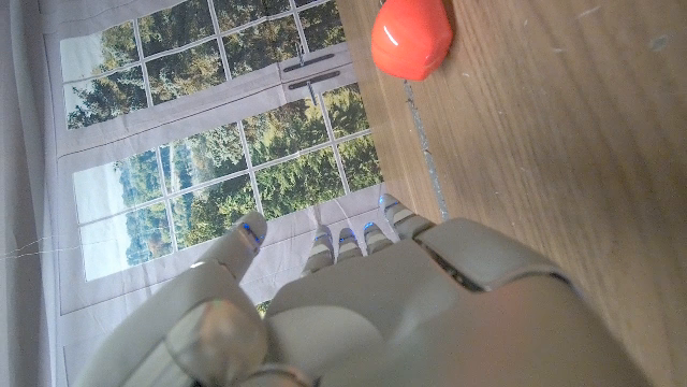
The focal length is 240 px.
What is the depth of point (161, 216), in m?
0.532
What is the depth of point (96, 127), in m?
0.568
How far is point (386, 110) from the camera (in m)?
0.386
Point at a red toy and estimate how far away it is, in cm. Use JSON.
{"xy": [411, 30], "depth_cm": 16.8}
